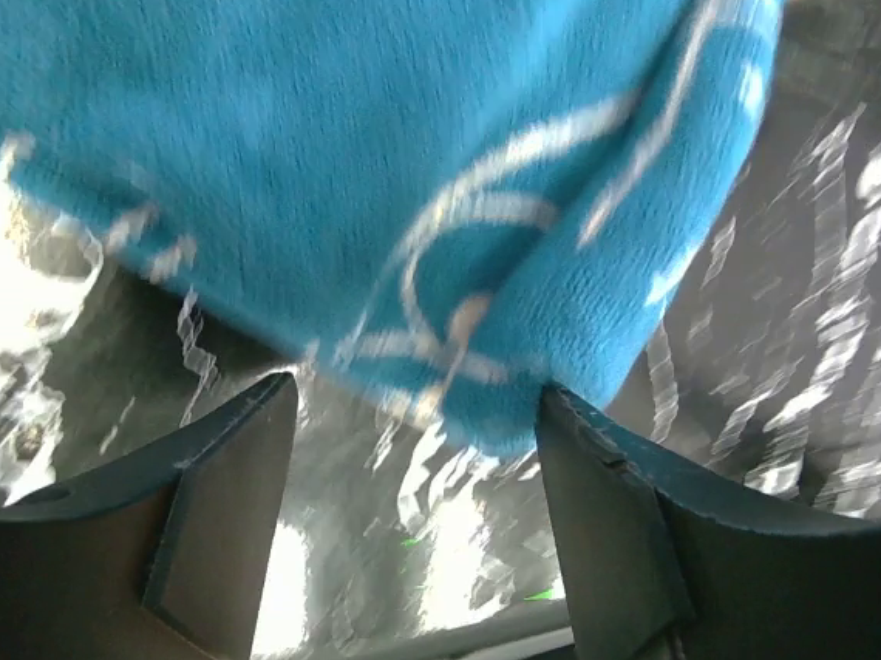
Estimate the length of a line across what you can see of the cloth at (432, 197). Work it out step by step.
Physical size ≈ 15.3 cm
Endpoints: (33, 197), (725, 197)
Apparent size = 725 - 33 = 692 px
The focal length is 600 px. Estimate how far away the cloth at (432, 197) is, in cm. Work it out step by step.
Distance from the camera = focal length · physical size / apparent size = 600 · 15.3 / 692 = 13.3 cm
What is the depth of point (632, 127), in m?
0.145
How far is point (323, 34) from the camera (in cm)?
11.8
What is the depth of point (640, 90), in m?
0.144
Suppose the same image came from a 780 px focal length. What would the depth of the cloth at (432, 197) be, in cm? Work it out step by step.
Distance from the camera = focal length · physical size / apparent size = 780 · 15.3 / 692 = 17.2 cm
